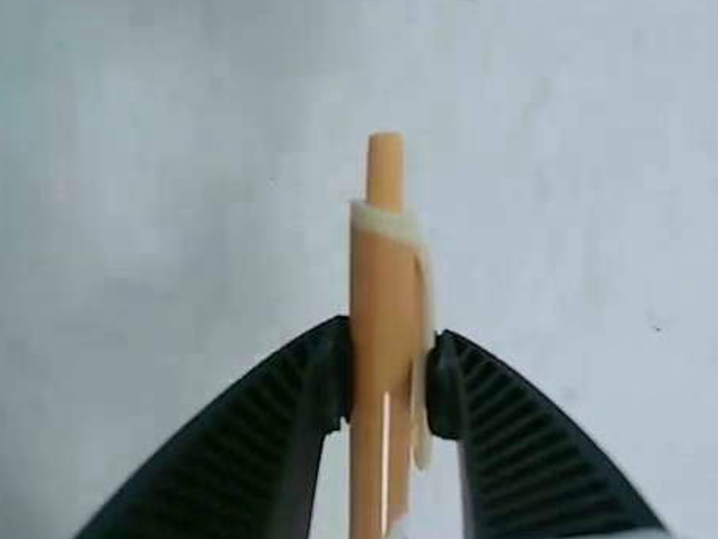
**Tell me how far into the scene pixel [203, 140] sits, measured from the camera. Measure in millimeters. Just the number.**
210

**How distant is pixel [82, 313] from pixel [604, 409] (millimeters)? Just the number.**
181

**What is the distance between the camera and pixel [604, 409] (millimeters)? Just the number.**
252

**How distant is pixel [22, 44] from pixel [203, 140] (millimeters)? Just the number.**
52

**Find the distance between pixel [446, 252] and pixel [168, 211]. Measure in millimeters. Just the number.**
86

**Find the depth of pixel [168, 211]. Measure in millimeters. Just the number.**
220

